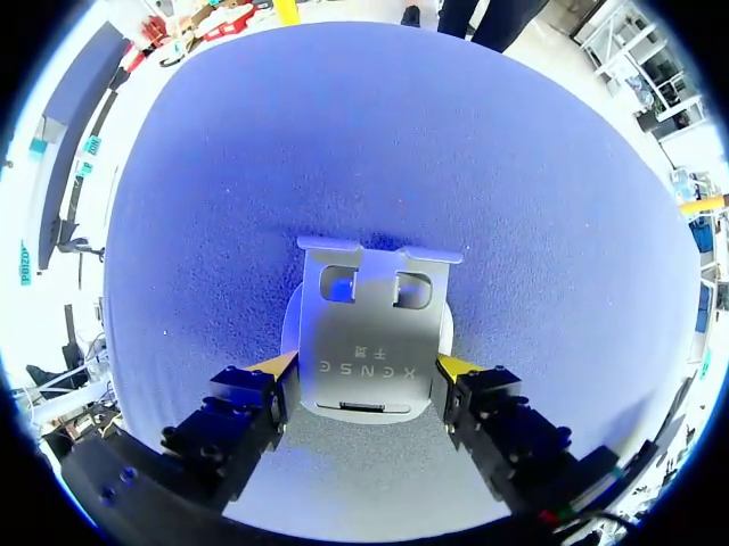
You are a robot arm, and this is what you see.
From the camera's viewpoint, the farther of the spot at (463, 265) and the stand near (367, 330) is the spot at (463, 265).
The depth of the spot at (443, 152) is 11.3 cm.
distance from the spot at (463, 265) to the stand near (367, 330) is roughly 5.8 cm
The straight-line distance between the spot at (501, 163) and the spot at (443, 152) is 3.6 cm.
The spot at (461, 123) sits 11.3 cm from the camera.
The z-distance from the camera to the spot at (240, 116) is 11.3 cm.
